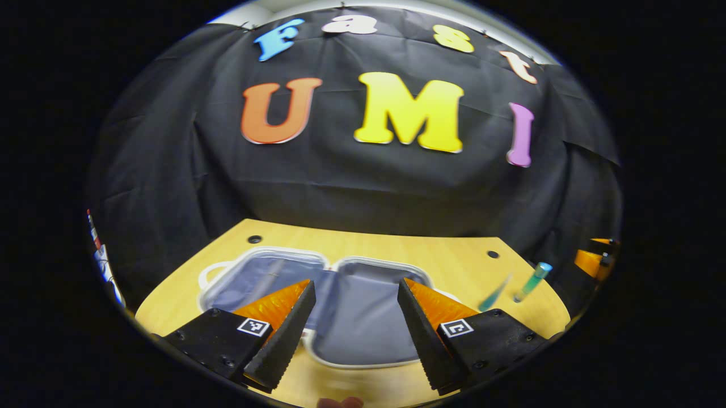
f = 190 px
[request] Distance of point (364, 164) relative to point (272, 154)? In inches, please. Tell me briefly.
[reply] Point (364, 164) lies at a distance from point (272, 154) of about 11.9 inches.
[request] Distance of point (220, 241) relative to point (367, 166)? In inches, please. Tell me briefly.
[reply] Point (220, 241) lies at a distance from point (367, 166) of about 20.1 inches.
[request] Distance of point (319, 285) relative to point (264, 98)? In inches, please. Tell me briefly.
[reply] Point (319, 285) lies at a distance from point (264, 98) of about 25.8 inches.
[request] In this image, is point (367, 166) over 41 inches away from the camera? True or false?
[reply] false
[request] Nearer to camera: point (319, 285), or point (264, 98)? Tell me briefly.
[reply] Looking at point (319, 285) and point (264, 98), the camera sits closer to point (319, 285).
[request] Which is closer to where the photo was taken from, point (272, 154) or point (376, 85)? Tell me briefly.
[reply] Between point (272, 154) and point (376, 85), the one closer to the camera is point (376, 85).
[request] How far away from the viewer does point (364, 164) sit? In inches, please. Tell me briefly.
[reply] The camera is separated from point (364, 164) by 19.8 inches.
